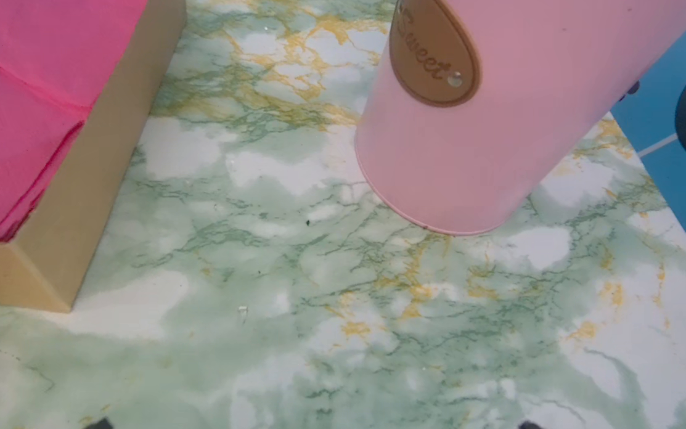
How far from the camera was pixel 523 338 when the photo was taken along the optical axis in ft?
0.707

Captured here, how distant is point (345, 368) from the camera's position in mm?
182

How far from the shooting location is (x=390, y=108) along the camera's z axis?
20.9 cm

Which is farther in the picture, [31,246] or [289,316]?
[289,316]

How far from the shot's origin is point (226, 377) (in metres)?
0.166

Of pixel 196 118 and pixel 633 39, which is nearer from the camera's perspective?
pixel 633 39

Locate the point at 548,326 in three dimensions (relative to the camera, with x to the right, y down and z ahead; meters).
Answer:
(0.102, 0.053, 0.223)

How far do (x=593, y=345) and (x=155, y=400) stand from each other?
0.691 ft

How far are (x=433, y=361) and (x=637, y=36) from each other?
140mm

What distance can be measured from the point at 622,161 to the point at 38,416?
36.6cm

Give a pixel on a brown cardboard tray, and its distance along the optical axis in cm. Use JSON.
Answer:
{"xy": [43, 261], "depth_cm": 13.7}

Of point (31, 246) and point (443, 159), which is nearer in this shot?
point (31, 246)

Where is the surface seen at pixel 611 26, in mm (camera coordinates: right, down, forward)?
(88, -59, 148)

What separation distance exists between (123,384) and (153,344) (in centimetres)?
1.8

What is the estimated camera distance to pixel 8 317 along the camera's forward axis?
0.155m

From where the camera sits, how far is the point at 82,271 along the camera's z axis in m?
0.168

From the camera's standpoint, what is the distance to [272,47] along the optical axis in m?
0.285

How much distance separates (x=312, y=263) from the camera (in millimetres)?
205

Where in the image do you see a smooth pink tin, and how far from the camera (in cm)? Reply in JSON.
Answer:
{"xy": [518, 74], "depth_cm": 16.7}
